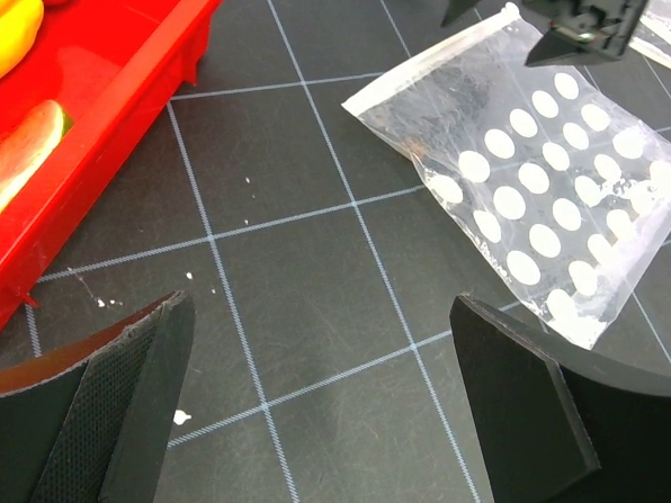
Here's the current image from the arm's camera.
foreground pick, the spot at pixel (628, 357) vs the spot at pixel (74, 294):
The spot at pixel (74, 294)
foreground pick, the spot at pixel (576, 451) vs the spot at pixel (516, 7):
The spot at pixel (576, 451)
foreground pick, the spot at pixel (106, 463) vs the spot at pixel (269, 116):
The spot at pixel (106, 463)
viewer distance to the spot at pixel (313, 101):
343 millimetres
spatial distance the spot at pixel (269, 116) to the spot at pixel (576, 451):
298 millimetres
